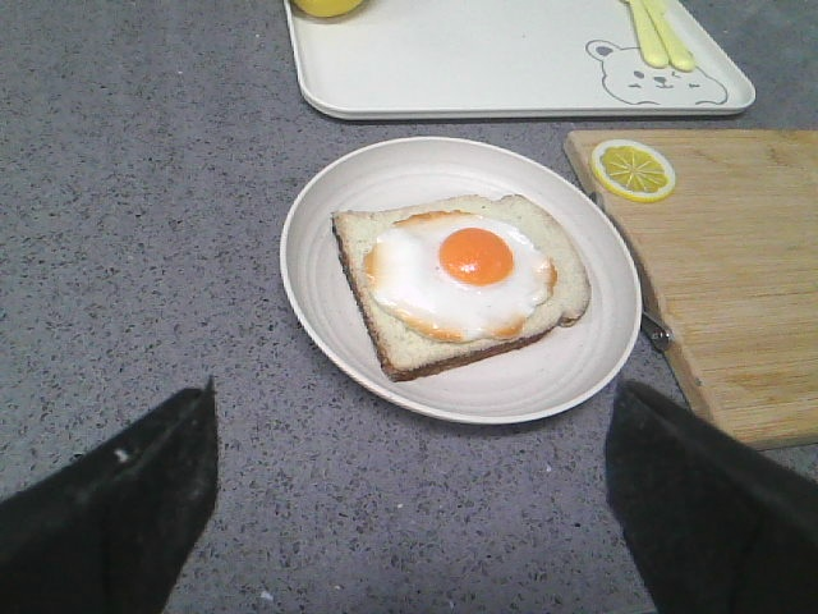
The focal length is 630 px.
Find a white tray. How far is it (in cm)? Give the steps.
Location: (396, 58)
Endpoints: (295, 59), (730, 59)
Span in pixels = 730 − 295 = 435 px
Actual span ≈ 37.5 cm
Depth = focal length × actual span ÷ span in pixels = 630 × 37.5 ÷ 435 = 54.3 cm
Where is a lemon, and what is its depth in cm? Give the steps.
Location: (629, 166)
Endpoints: (591, 153), (674, 186)
Span in pixels = √((674 − 591)² + (186 − 153)²) = 89 px
Actual span ≈ 6.0 cm
Depth = focal length × actual span ÷ span in pixels = 630 × 6.0 ÷ 89 = 42.5 cm
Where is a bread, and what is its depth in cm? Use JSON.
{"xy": [410, 354], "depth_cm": 30.8}
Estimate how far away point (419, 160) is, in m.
0.401
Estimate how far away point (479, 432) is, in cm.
30.8
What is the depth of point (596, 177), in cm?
41.8
